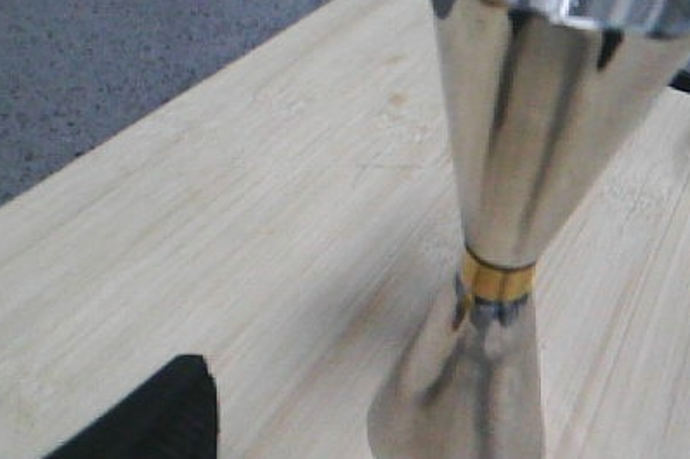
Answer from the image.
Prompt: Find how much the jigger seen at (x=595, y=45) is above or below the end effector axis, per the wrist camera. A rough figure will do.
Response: up by 5 centimetres

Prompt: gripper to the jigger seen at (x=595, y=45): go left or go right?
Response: right

